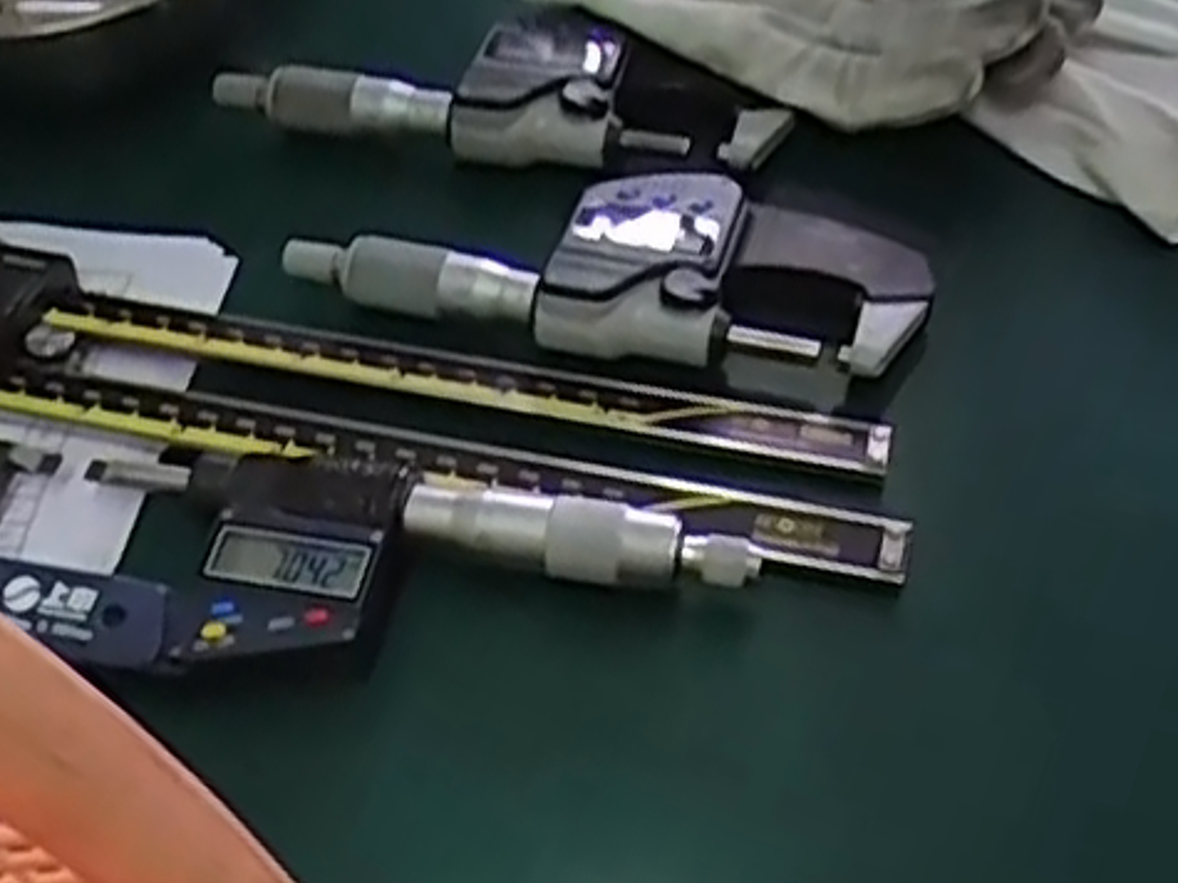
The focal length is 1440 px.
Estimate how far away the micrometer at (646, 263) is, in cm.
35.8
